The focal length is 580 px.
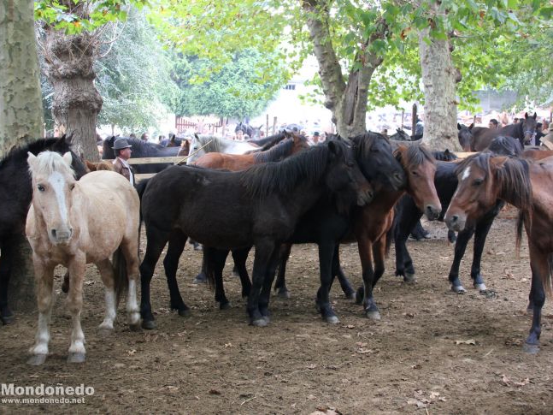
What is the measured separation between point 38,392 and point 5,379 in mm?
443

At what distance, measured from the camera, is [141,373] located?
4905 mm

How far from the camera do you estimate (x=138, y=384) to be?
4648 millimetres

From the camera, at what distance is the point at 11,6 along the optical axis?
6233 mm

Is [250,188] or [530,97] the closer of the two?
[250,188]

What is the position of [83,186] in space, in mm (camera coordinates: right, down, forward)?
(-1938, -206, 5781)

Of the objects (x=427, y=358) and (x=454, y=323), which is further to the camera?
(x=454, y=323)

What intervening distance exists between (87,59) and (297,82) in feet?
174

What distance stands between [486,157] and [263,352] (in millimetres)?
3096

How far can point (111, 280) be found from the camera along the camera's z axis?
19.9ft

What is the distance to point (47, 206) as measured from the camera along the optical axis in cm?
472

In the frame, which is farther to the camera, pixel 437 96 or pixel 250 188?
pixel 437 96

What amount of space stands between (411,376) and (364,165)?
2.57 meters

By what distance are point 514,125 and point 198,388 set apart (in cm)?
1867

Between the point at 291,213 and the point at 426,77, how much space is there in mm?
8164

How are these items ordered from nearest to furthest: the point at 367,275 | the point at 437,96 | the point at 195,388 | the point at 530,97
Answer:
the point at 195,388 → the point at 367,275 → the point at 437,96 → the point at 530,97

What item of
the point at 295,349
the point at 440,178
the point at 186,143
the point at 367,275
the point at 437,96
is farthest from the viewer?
the point at 186,143

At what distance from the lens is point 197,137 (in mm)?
13547

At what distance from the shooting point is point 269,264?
6.57 meters

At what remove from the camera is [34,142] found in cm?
607

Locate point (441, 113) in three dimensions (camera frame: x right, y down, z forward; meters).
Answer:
(3.77, -2.15, 13.37)

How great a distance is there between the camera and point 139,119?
25.9m

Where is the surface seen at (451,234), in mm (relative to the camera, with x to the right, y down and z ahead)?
(3280, 496, 10953)
